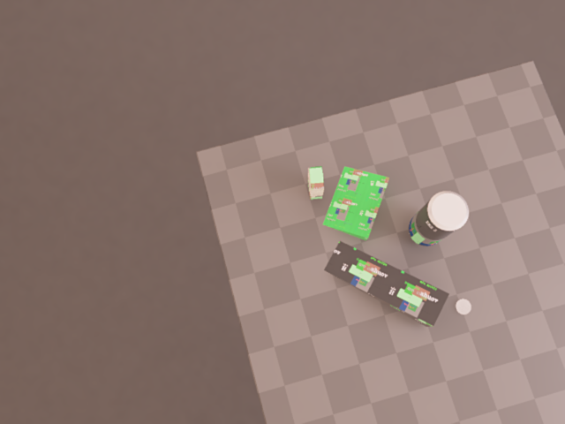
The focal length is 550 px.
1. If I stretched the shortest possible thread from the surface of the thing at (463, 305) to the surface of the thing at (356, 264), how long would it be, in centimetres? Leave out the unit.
2
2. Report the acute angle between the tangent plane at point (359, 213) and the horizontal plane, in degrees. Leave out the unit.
17
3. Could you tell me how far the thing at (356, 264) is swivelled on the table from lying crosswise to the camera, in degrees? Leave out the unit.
29
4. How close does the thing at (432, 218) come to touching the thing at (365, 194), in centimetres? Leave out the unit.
5
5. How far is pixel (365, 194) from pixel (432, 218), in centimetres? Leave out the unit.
15
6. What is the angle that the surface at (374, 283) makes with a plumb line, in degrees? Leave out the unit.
76
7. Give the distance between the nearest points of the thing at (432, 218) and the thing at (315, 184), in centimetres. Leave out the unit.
14
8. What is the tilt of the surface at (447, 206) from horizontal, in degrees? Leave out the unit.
0
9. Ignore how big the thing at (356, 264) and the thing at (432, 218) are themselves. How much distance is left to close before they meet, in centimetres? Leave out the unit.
5
